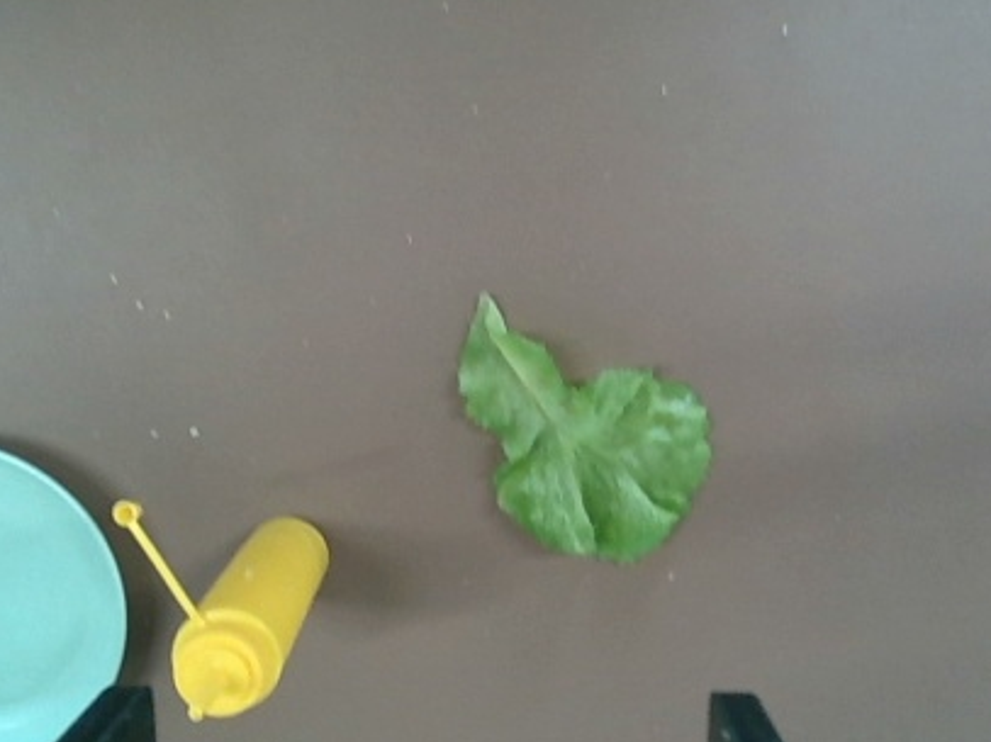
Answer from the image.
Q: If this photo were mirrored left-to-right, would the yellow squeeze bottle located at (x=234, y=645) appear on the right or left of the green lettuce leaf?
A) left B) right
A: B
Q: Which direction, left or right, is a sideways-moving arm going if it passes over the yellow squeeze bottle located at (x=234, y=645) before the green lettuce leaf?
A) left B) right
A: B
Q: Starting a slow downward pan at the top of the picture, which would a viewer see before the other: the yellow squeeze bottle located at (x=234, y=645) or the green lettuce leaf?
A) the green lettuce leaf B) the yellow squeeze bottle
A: A
